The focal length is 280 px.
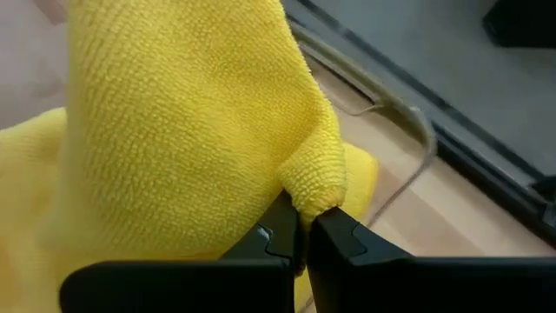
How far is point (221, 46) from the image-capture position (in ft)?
0.34

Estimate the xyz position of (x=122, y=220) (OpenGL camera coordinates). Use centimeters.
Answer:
(-5.5, -2.4, -10.2)

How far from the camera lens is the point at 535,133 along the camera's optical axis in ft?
4.76

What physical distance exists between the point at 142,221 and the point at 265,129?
0.184ft

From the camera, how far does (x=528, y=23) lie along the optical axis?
5.448 feet

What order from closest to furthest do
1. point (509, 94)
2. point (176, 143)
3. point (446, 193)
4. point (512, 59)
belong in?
point (176, 143) → point (446, 193) → point (509, 94) → point (512, 59)

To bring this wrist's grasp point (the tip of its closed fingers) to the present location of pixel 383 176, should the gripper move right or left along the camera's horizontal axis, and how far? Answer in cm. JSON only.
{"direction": "right", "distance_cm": 9.2}

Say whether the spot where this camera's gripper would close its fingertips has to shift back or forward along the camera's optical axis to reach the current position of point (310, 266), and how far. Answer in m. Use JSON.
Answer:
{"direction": "back", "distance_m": 0.021}

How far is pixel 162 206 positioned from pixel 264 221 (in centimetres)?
4.6

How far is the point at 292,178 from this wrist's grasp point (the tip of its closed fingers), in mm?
20

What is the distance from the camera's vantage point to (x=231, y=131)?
0.10m

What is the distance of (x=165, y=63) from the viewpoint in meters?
0.10

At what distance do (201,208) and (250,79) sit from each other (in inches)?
2.01

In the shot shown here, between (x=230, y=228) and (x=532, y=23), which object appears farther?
(x=532, y=23)

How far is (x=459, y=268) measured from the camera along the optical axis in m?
0.04

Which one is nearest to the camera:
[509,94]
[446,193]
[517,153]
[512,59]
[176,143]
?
[176,143]

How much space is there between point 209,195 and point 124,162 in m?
0.03

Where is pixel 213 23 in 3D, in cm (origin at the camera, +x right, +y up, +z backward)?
(-2.2, 4.7, -10.0)

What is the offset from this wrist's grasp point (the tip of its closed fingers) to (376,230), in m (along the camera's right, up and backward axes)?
(0.077, -0.047, -0.137)

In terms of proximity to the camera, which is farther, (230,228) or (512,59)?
(512,59)

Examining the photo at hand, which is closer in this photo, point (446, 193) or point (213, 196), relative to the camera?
point (213, 196)

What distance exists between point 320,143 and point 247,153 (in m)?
0.03

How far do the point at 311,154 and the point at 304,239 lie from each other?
27 millimetres

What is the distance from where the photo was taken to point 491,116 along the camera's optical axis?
1486 mm

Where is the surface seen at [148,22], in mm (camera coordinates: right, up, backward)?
(-41, 43, -92)

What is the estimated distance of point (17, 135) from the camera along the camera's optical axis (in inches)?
5.10

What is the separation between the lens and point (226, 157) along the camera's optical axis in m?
0.10
